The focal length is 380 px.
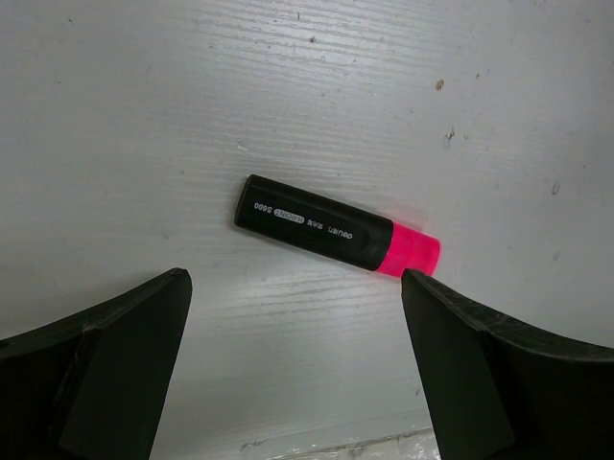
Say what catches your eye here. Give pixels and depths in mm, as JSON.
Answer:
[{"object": "pink cap", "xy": [411, 251], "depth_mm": 187}]

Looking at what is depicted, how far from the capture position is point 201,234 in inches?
6.56

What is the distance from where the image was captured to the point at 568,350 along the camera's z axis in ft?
0.221

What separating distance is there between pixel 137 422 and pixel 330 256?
0.104 m

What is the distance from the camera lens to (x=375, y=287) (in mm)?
204

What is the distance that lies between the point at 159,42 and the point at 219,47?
0.90 inches

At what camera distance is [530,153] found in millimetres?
220

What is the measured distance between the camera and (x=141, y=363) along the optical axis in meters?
0.107

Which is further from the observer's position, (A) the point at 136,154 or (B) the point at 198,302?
(B) the point at 198,302

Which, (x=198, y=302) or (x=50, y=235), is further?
(x=198, y=302)

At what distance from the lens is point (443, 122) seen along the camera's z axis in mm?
196

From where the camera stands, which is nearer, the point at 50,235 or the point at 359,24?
the point at 50,235

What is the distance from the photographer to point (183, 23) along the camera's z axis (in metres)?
0.147

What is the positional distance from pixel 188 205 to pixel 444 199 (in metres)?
0.135

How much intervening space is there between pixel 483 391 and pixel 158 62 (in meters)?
0.155

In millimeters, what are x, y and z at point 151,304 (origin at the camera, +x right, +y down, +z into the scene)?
(-48, 21, 113)

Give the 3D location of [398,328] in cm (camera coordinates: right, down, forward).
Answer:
(5.1, 5.3, 21.5)

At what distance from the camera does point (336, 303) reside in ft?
0.648
